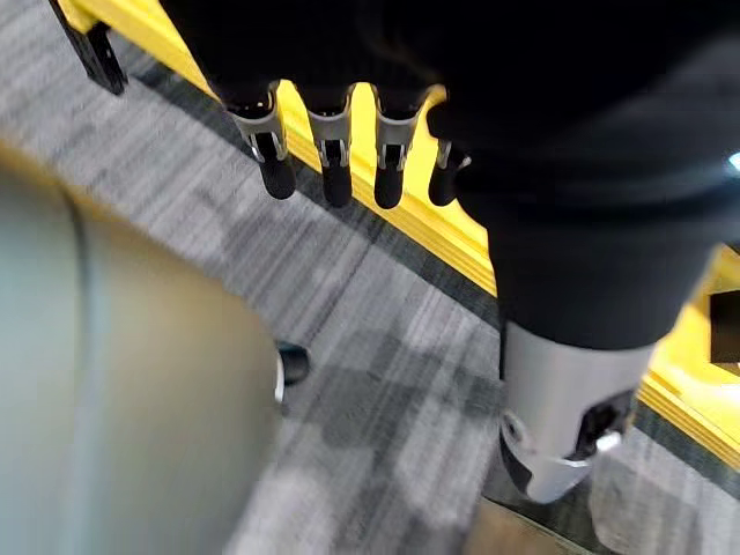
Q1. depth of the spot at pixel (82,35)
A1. Maybe 456 millimetres.

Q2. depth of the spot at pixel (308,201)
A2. Maybe 535 millimetres.

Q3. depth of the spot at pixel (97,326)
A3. Maybe 103 millimetres.

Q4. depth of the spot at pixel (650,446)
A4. Maybe 613 millimetres.

